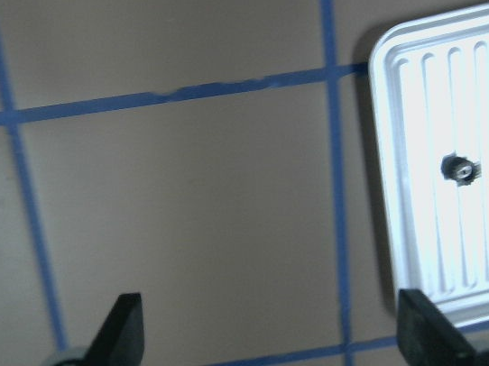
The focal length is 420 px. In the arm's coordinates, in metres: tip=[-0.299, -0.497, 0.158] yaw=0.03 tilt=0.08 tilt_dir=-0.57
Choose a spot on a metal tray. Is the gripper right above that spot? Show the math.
Metal tray: at (446, 70)
Where the gripper would land: (238, 190)
Gap right in the picture ~ 0.158 m
Gap up in the picture ~ 0.089 m
Picture right, in the arm's axes = (cos(yaw), sin(yaw)) = (cos(0.03), sin(0.03)) = (1.000, 0.030)
Picture up, in the arm's axes = (-sin(yaw), cos(yaw)) = (-0.030, 1.000)
Move = gap right * picture right + gap up * picture up = 0.158 * (1.000, 0.030) + 0.089 * (-0.030, 1.000) = (0.155, 0.094) m
Target = tip + move = (-0.299, -0.497) + (0.155, 0.094) = (-0.144, -0.403) m
Distance to move = sqrt(0.155**2 + 0.094**2) = 0.181 m
Lined up (within 0.02 m)? 0.181 >= 0.02, so no
